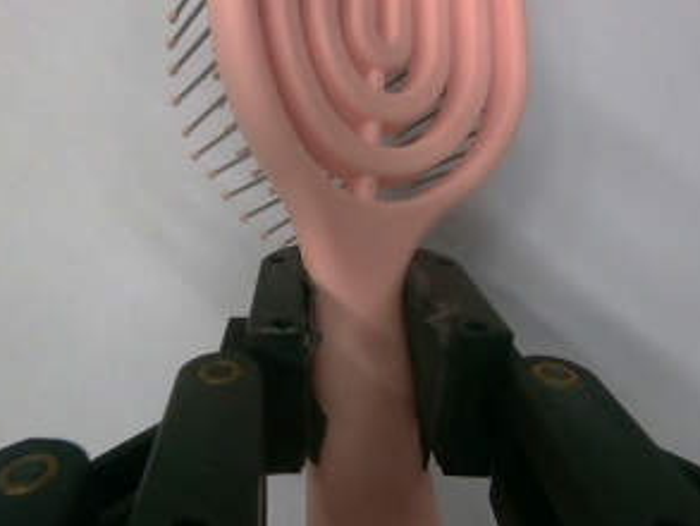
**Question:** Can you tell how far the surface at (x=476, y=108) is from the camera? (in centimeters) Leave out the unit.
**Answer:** 10.0

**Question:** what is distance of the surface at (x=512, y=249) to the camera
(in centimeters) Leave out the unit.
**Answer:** 14.1

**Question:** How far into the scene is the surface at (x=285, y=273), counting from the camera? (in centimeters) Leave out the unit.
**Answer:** 9.1

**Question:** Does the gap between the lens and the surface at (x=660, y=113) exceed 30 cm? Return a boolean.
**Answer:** false

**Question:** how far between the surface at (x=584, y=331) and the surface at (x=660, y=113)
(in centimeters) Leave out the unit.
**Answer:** 6.4

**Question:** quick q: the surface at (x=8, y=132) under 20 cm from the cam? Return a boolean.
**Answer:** true

